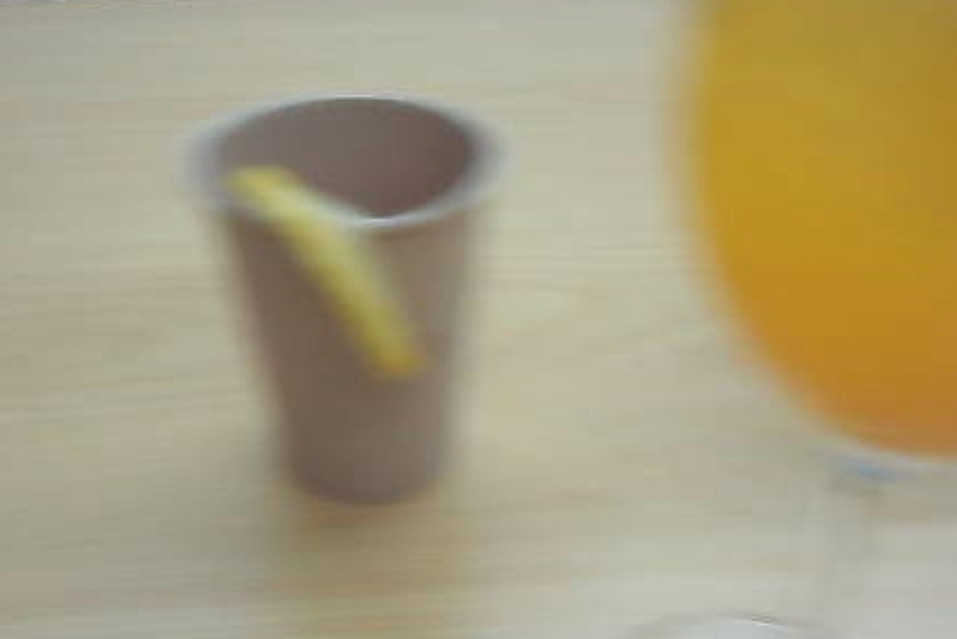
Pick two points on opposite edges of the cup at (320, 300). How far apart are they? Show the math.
Actual size ~ 10.5 cm
Edge pixels: (293, 473), (354, 95)
Apparent size = sqrt((354 - 293)**2 + (473 - 95)**2) = 383 px
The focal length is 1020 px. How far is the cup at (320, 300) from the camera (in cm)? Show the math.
Depth = focal length * actual size / apparent size = 1020 * 10.5 / 383 = 28.0 cm
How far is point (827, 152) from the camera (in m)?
0.118
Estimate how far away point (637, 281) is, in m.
0.379
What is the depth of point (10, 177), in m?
0.446
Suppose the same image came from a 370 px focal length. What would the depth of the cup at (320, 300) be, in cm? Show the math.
Depth = focal length * actual size / apparent size = 370 * 10.5 / 383 = 10.1 cm
